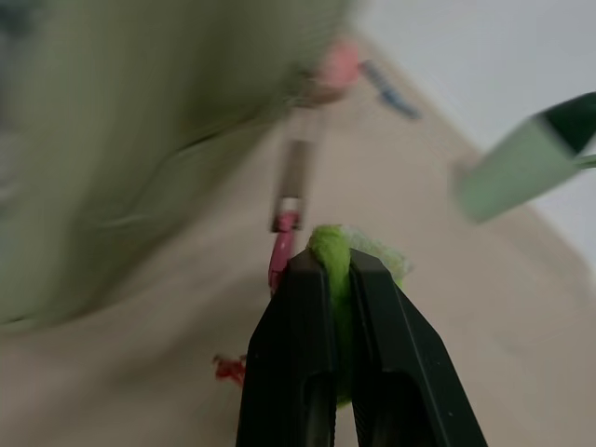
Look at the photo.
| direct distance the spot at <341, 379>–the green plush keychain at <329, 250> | 2.7 centimeters |
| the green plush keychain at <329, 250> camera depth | 8.3 centimeters |
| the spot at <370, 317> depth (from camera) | 6.7 centimeters |
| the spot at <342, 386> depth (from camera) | 7.0 centimeters |
